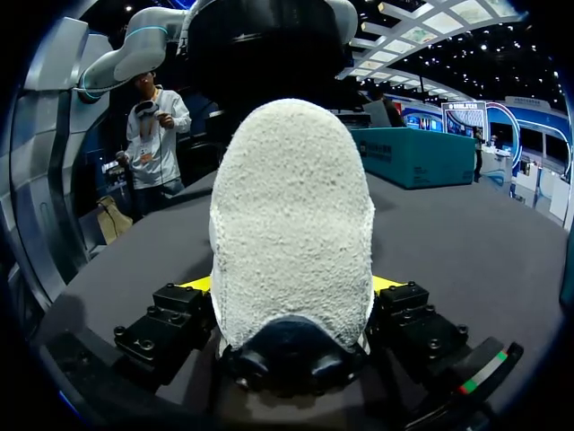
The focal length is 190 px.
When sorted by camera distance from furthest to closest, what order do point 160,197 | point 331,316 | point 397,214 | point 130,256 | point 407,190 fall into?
point 160,197 > point 407,190 > point 397,214 > point 130,256 > point 331,316

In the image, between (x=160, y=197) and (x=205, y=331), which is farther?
(x=160, y=197)

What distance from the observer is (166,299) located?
0.202 feet

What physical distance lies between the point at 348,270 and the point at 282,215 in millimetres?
30

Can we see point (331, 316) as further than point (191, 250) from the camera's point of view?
No

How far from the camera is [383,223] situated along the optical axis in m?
0.248

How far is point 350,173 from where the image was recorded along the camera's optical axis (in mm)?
65

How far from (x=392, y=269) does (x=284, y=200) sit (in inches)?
5.90

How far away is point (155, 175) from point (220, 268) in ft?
4.637

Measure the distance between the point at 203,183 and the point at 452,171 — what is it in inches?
31.16

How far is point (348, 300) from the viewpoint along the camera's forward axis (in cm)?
6.1

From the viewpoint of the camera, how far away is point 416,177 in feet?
1.193

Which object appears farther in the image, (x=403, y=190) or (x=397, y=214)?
(x=403, y=190)

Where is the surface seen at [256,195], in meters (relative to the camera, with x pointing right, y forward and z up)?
(-0.012, 0.063, 0.004)

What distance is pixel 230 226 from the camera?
0.065 metres

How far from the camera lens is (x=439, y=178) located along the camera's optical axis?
0.367 m

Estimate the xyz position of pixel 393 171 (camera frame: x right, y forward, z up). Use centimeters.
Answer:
(26.0, 42.8, 9.1)

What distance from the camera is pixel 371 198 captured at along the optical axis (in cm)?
34.3

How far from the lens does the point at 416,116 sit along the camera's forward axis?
4436 mm

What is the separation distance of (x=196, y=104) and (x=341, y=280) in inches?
114.37

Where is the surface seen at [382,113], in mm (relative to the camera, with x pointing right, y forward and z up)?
(418, 722, 426)

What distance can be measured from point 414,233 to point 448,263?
7.3 centimetres

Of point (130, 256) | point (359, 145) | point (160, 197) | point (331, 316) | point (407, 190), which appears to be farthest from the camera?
point (160, 197)
